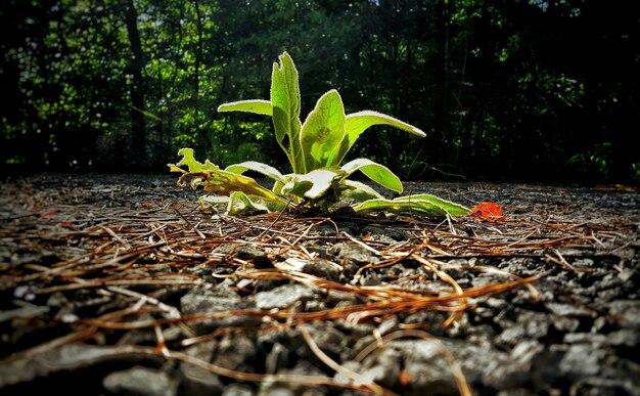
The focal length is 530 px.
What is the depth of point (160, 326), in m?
0.211
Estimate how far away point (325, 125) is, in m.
0.403
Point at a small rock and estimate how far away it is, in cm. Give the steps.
Location: (217, 305)
Opposite edges: (180, 302), (260, 318)
Span in the image = √((260 − 180)² + (318 − 302)²) = 82 px
Real span ≈ 3.5 cm
Distance = focal length × real span ÷ span in the image = 530 × 3.5 ÷ 82 = 22.6 cm
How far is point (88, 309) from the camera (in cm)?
21.9
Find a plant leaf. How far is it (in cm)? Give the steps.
Location: (286, 110)
Opposite edges: (282, 53), (294, 172)
Span in the image = √((294 − 282)² + (172 − 53)²) = 120 px
Real span ≈ 9.6 cm
Distance = focal length × real span ÷ span in the image = 530 × 9.6 ÷ 120 = 42.4 cm
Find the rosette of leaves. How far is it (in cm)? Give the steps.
Location: (309, 159)
Opposite edges: (182, 148), (468, 210)
Span in the image = √((468 − 182)² + (210 − 148)²) = 293 px
Real span ≈ 23.3 cm
Distance = focal length × real span ÷ span in the image = 530 × 23.3 ÷ 293 = 42.1 cm
